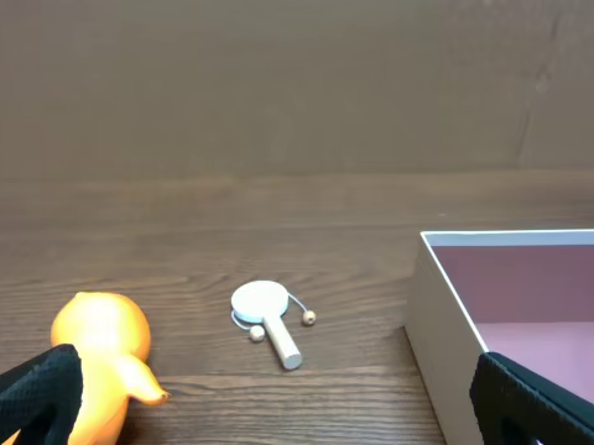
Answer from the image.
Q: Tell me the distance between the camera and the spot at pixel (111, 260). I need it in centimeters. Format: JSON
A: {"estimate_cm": 41.9}
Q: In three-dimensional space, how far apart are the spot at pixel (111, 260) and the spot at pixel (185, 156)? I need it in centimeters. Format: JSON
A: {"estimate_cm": 22.6}
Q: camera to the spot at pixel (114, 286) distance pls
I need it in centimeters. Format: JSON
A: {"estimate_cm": 38.2}
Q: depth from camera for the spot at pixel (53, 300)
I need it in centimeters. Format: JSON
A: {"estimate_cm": 36.4}
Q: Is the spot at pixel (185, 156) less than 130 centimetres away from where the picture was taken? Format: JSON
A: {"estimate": true}
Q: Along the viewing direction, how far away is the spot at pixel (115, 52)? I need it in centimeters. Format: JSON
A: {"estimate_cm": 51.6}
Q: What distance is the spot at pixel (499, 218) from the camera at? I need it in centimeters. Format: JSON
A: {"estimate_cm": 50.0}
